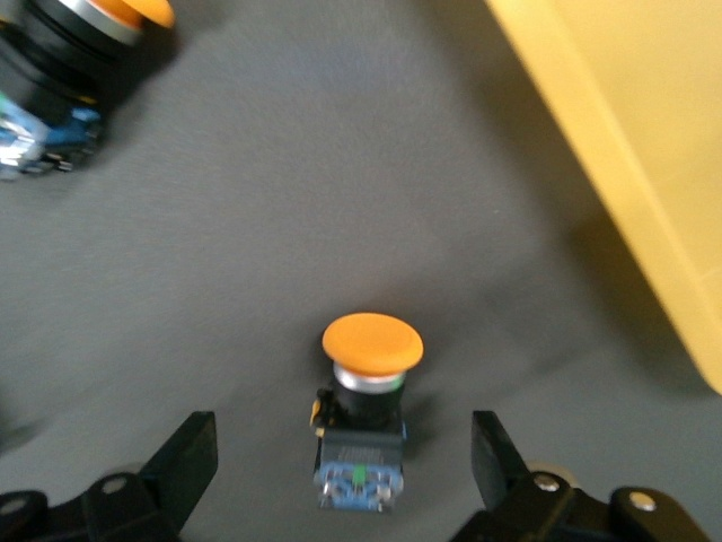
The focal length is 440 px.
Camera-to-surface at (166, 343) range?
0.193 meters
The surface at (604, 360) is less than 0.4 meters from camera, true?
Yes
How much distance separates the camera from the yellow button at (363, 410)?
0.170 meters
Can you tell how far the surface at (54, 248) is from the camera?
0.179 meters
